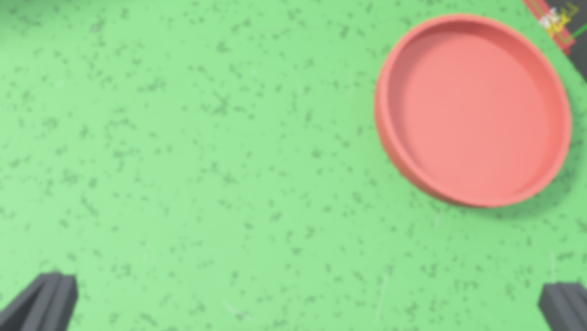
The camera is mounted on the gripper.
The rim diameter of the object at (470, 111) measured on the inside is 2 in.
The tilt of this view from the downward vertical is 21 degrees.
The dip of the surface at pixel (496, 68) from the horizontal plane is 0 degrees.
